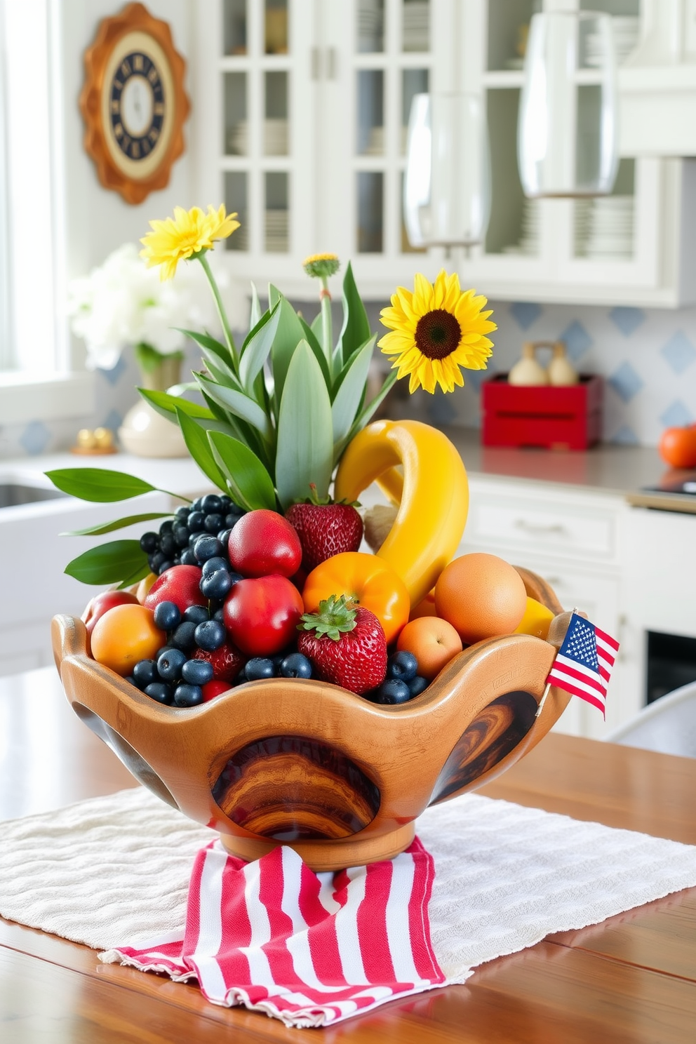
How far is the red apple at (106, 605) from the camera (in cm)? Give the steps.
Edge pixels: (86, 629), (136, 596)
Actual size ≈ 4.2 cm
Size in the image = √((136 − 86)² + (629 − 596)²) = 60 px
Focal length ≈ 2650 px
Depth = focal length × actual size / size in the image = 2650 × 4.2 / 60 = 185.5 cm
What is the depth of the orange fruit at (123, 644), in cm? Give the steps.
Edge pixels: (92, 655), (153, 615)
Actual size ≈ 5.0 cm
Size in the image = √((153 − 92)² + (655 − 615)²) = 73 px
Depth = focal length × actual size / size in the image = 2650 × 5.0 / 73 = 181.5 cm
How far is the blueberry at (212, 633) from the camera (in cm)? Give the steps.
Edge pixels: (194, 635), (226, 635)
Actual size ≈ 2.2 cm
Size in the image = 226 − 194 = 32 px
Depth = focal length × actual size / size in the image = 2650 × 2.2 / 32 = 182.2 cm
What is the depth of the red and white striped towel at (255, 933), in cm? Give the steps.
Edge pixels: (104, 954), (435, 954)
Actual size ≈ 21.9 cm
Size in the image = 435 − 104 = 331 px
Depth = focal length × actual size / size in the image = 2650 × 21.9 / 331 = 175.3 cm
